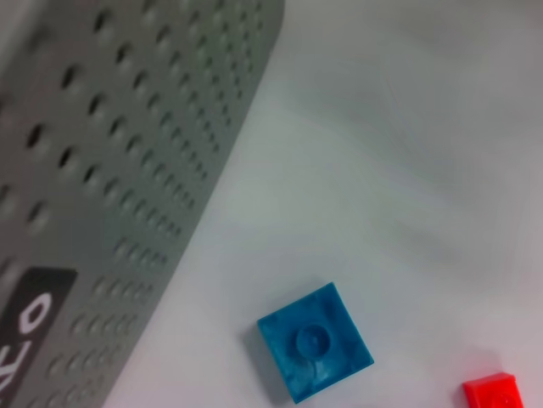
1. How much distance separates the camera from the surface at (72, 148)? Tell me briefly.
3.4 inches from the camera.
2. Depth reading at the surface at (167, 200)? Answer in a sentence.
It's 5.7 inches away.
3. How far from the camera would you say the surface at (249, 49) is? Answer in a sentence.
I'd say 6.6 inches.
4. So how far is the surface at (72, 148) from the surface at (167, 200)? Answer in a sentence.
It comes to 2.3 inches.
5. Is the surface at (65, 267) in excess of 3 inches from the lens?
yes
